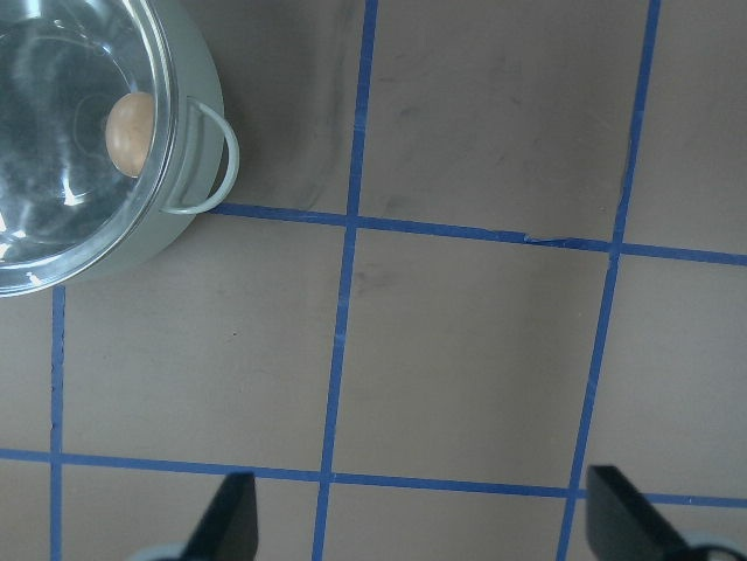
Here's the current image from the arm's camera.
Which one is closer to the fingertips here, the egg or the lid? The egg.
